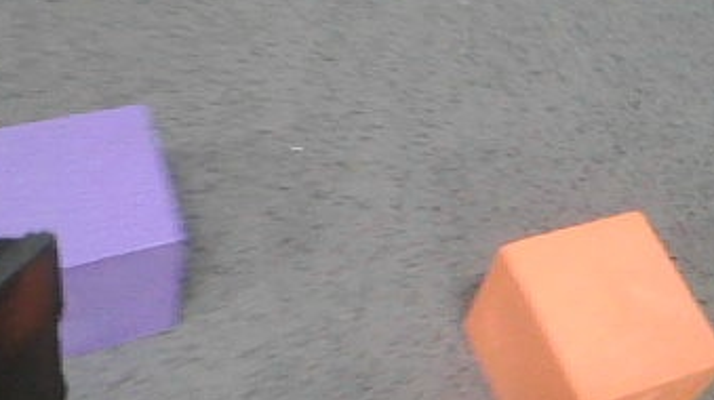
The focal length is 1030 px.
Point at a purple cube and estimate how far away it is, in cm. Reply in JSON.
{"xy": [85, 180], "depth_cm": 35.0}
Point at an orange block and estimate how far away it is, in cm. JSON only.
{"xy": [597, 346], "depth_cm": 34.1}
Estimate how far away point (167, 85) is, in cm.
46.2
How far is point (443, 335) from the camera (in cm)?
40.1
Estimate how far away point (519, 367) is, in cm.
36.5
